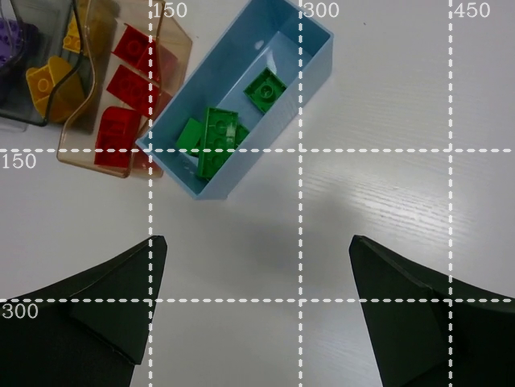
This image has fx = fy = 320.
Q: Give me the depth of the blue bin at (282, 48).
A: 0.313m
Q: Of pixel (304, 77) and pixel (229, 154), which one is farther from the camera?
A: pixel (229, 154)
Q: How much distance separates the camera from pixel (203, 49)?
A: 0.334m
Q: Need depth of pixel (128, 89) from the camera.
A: 0.324m
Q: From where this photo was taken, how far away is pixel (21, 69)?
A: 0.349m
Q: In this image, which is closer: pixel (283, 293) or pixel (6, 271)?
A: pixel (283, 293)
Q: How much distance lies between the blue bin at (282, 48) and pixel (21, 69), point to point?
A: 0.290m
